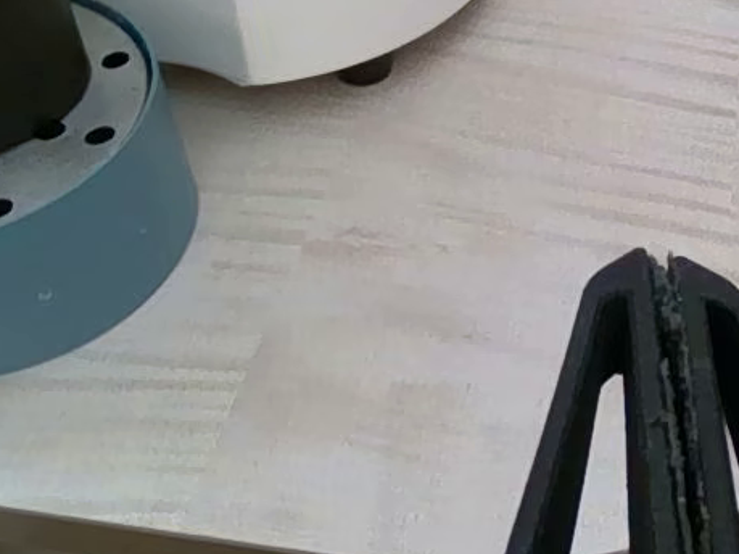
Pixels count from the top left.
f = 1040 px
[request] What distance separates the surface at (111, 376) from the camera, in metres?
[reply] It's roughly 0.295 m from the lens.
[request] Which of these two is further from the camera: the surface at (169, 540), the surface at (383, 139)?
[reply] The surface at (383, 139), by depth.
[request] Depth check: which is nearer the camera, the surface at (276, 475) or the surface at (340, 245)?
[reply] That's the surface at (276, 475).
